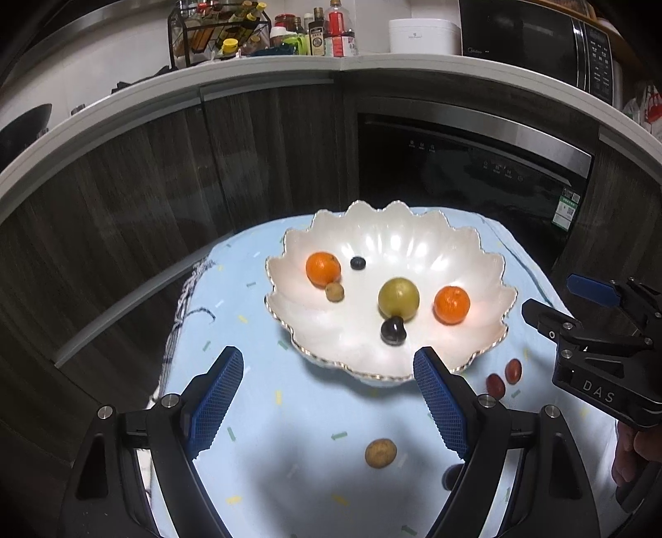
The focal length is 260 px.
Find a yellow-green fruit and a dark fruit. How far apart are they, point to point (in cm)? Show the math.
Yellow-green fruit: at (398, 297), depth ~ 26.4 cm
Dark fruit: at (394, 333), depth ~ 25.3 cm
Offset across the image ~ 3.7 cm
Depth offset = 26.4 - 25.3 = 1.1 cm
Distance = sqrt(offset across the image**2 + depth offset**2) = sqrt(3.7**2 + 1.1**2) = 3.9 cm
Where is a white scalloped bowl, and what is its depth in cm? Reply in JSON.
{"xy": [421, 249], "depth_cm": 35.3}
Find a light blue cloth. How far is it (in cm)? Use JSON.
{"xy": [281, 469], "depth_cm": 17.8}
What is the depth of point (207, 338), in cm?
28.5
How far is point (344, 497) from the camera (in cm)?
15.7
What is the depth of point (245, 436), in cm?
20.1
